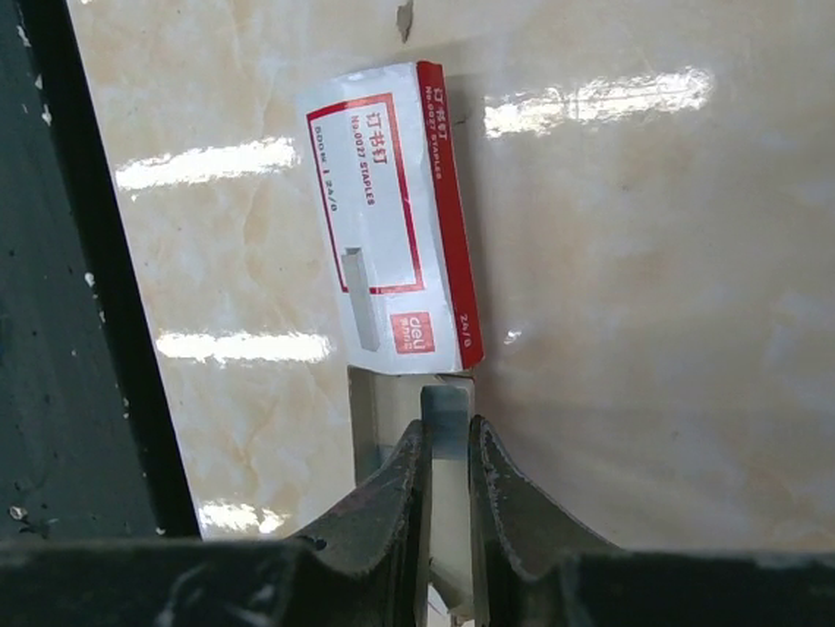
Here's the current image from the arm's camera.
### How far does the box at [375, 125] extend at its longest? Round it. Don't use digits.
Three inches.

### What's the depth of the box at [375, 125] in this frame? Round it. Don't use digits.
Five inches.

